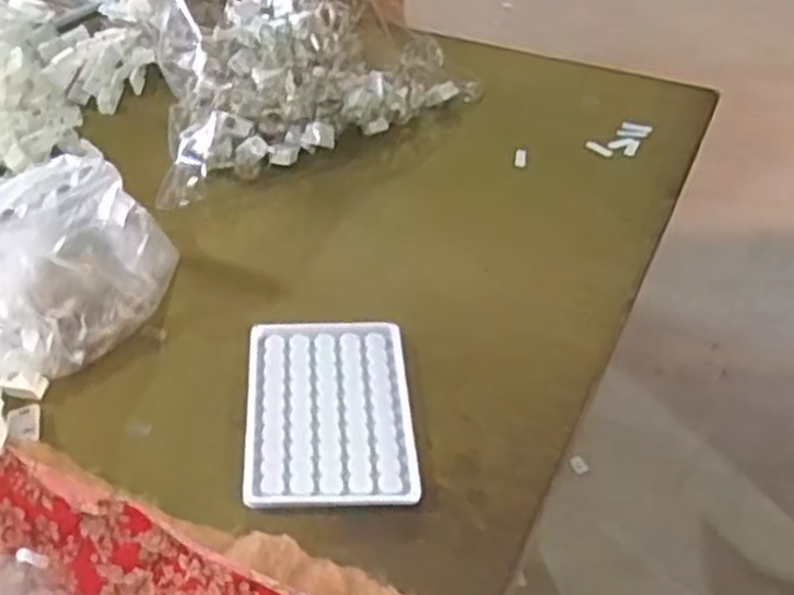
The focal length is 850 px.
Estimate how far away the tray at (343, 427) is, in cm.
50.3
